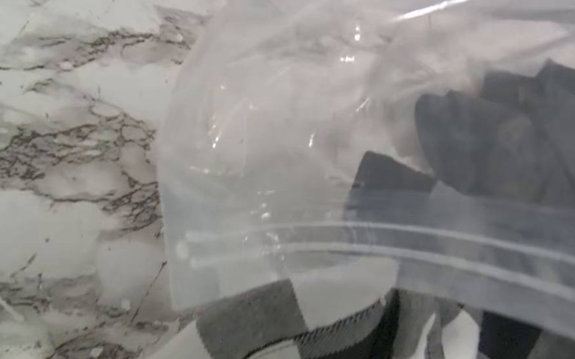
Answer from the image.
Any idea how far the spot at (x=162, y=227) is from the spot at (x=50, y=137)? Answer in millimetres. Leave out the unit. 69
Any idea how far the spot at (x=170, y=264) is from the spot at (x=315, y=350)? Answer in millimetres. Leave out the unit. 93
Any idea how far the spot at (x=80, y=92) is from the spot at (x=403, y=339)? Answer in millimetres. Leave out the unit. 193
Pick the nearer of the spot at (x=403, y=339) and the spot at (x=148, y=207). spot at (x=403, y=339)
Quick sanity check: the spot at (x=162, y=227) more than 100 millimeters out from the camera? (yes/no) yes
